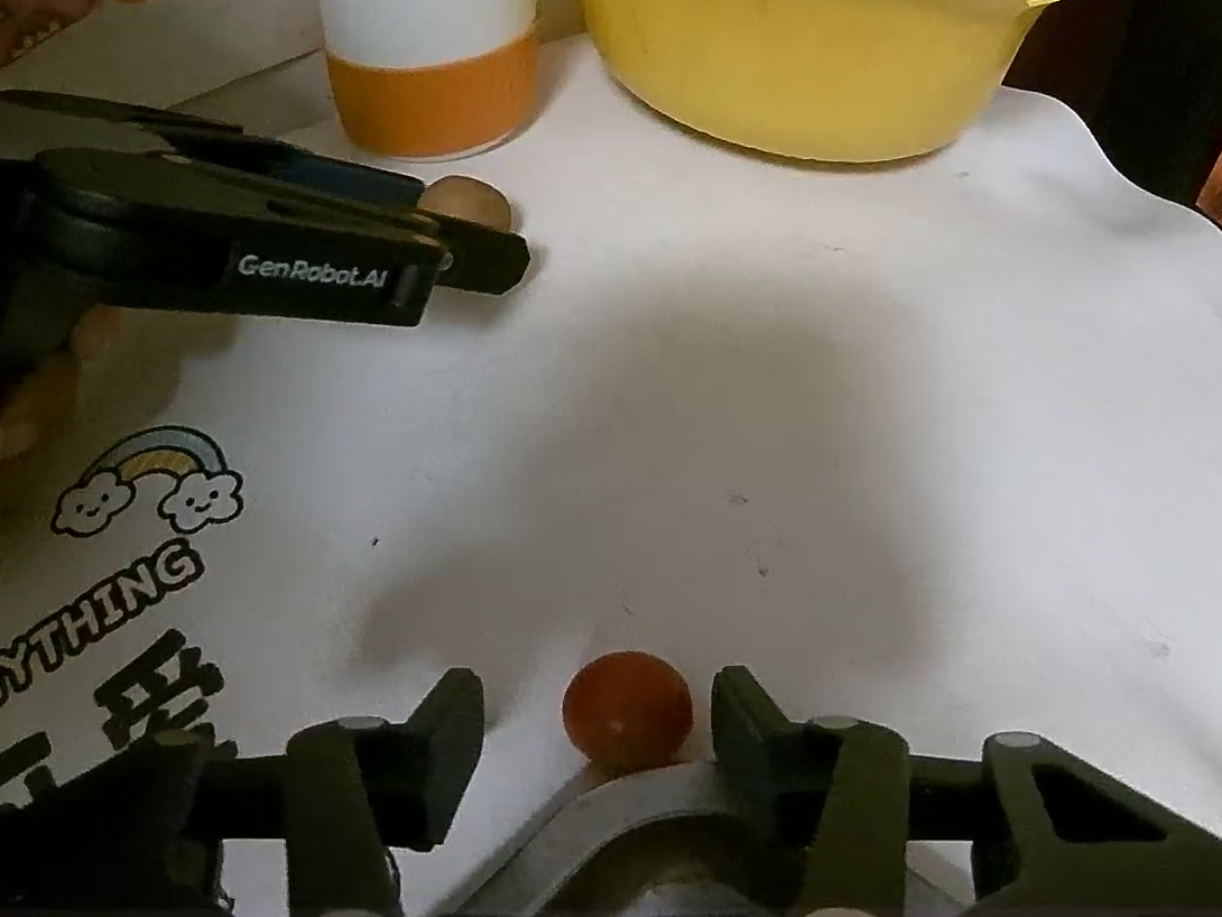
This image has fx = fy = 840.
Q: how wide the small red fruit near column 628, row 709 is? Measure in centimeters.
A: 2.6cm or so.
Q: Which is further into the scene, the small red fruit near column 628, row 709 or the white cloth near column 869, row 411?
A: The more distant is the white cloth.
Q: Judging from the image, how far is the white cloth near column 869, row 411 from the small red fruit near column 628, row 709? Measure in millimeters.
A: Estimated: 119mm.
